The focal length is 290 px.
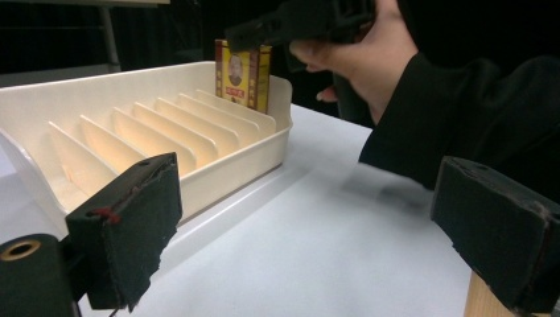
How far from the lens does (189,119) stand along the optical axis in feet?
0.939

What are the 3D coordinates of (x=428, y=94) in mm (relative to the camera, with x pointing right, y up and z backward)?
(110, 48, -211)

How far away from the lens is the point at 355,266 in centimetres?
21.6

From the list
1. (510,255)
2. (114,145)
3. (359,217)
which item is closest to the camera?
(510,255)

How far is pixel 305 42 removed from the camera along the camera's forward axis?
247mm

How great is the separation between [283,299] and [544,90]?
22.2 centimetres

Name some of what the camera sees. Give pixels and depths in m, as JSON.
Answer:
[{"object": "box", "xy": [242, 74], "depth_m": 0.312}, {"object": "tray", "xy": [225, 164], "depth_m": 0.241}]

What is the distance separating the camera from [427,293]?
0.200 m

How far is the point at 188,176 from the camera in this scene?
0.211 metres

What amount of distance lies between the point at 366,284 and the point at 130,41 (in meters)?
2.343

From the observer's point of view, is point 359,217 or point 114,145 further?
point 359,217

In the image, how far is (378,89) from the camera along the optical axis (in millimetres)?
233

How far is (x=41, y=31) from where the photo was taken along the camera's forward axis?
5.030 feet

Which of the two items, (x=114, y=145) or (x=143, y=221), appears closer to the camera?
(x=143, y=221)

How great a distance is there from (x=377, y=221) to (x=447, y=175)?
187mm

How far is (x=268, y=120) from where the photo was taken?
0.962 feet

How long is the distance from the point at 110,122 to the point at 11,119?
73mm

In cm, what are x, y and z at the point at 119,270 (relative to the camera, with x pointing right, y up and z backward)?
(-3.5, -2.4, -6.2)
